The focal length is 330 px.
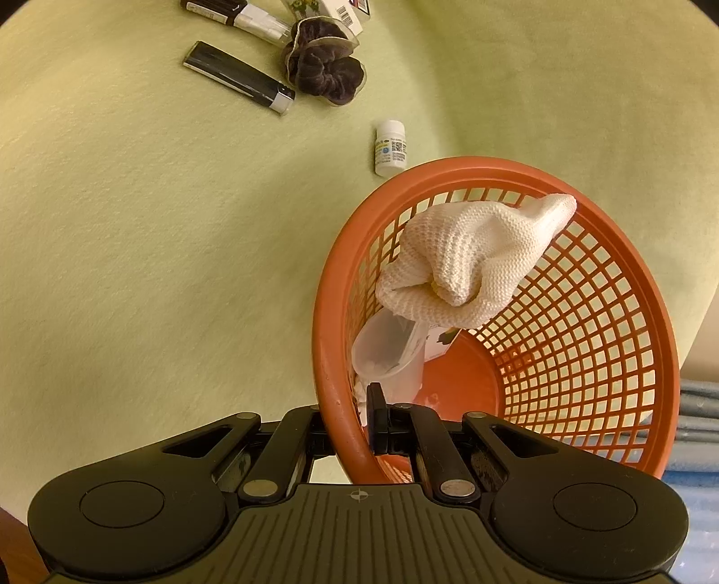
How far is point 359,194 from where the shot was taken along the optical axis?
288 millimetres

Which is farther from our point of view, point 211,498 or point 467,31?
point 467,31

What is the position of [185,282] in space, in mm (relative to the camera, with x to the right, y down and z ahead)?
(-102, -16, 174)

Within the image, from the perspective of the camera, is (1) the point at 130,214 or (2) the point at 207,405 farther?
(2) the point at 207,405

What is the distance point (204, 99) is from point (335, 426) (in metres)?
0.200

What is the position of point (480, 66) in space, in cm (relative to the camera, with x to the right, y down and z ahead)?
(15.3, -31.9, 33.4)

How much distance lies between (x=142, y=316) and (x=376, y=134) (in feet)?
0.867

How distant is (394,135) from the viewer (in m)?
0.299

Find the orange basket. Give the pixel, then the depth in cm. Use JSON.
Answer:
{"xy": [330, 359], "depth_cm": 9.6}

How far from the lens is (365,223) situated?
0.383ft

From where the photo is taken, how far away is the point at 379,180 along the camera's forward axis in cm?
30.9

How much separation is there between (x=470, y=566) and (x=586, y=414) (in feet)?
0.613

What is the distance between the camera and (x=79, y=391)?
0.128m

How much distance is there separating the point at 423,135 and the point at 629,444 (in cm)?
39.0

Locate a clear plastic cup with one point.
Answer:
(391, 351)

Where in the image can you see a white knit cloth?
[472, 251]

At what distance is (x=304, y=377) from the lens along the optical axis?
10.14 inches

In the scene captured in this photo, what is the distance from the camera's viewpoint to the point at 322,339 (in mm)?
98

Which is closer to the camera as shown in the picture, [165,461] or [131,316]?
[165,461]

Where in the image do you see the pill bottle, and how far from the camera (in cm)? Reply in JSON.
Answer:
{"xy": [389, 146], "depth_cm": 29.6}

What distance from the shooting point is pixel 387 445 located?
0.301 ft
